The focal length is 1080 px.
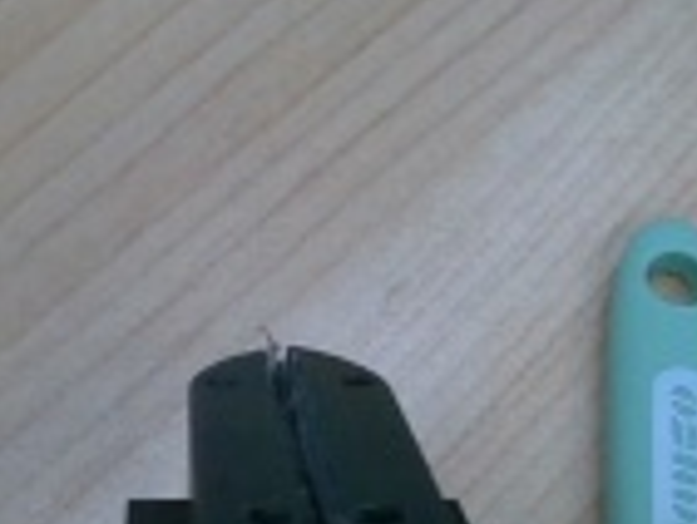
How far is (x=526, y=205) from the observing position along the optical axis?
15.1 centimetres

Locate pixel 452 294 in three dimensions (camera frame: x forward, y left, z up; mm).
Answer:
(144, -13, -4)

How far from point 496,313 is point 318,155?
0.107 ft

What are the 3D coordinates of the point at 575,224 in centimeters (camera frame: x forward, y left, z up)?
(15.0, -2.9, 0.4)

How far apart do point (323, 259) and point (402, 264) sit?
10 millimetres

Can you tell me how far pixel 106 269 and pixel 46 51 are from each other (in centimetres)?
3.7

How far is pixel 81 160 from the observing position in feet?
0.488

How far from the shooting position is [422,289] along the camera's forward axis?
144 mm

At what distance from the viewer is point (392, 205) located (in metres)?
0.149

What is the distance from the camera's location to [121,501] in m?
0.128

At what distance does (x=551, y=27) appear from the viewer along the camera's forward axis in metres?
0.163

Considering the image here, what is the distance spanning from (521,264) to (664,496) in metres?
0.035

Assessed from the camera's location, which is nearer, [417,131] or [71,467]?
[71,467]

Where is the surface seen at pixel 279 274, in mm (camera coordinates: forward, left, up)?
(144, 10, -2)

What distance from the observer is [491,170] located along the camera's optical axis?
0.502ft

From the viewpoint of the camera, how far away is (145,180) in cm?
14.8

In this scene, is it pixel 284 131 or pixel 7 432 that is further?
pixel 284 131

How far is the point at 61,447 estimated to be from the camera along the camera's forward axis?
5.14 inches

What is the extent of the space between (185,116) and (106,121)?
1.1cm

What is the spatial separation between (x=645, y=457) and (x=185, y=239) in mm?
64
